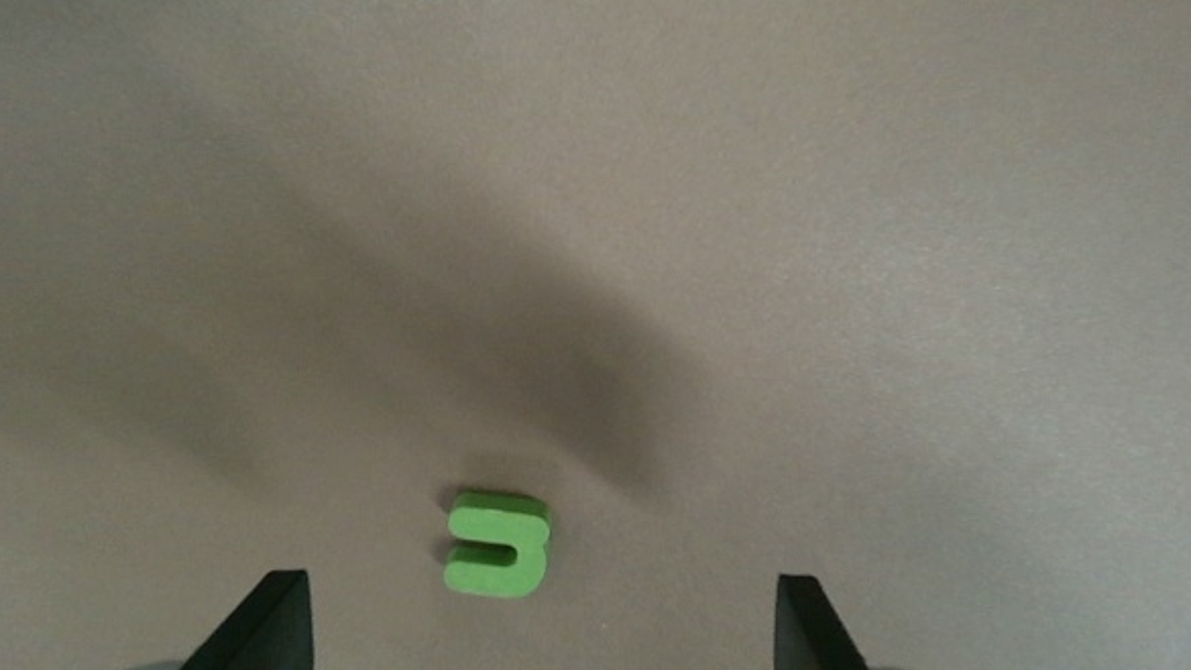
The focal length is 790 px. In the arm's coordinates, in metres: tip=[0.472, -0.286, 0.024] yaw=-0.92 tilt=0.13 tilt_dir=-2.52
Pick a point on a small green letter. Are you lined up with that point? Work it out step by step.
Small green letter: pixel (495, 544)
Spot straight below the gripper: (549, 560)
Gap right in the image ~ -0.014 m
Gap up in the image ~ 0.000 m
Image right, in the arm's axes = (cos(yaw), sin(yaw)) = (cos(-0.92), sin(-0.92)) = (0.606, -0.796)
Image up, in the arm's axes = (-sin(yaw), cos(yaw)) = (0.796, 0.606)
Move = gap right * image right + gap up * image up = -0.014 * (0.606, -0.796) + 0.000 * (0.796, 0.606) = (-0.008, 0.011) m
New position = tip + move = (0.472, -0.286) + (-0.008, 0.011) = (0.464, -0.275) m
Distance to move = sqrt((-0.008)**2 + 0.011**2) = 0.014 m
Lined up (within 0.02 m)? 0.014 < 0.02, so yes
